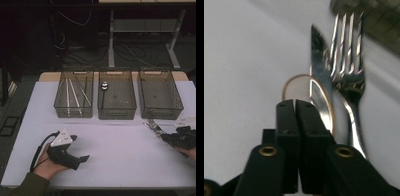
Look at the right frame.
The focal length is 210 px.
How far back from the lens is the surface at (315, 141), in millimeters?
75 millimeters
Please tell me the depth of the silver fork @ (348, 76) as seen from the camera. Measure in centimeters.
16 centimeters
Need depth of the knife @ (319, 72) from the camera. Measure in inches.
6 inches
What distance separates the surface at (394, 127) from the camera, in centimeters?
14 centimeters
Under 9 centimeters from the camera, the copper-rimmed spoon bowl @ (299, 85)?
no
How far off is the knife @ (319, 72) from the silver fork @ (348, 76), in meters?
0.02 meters
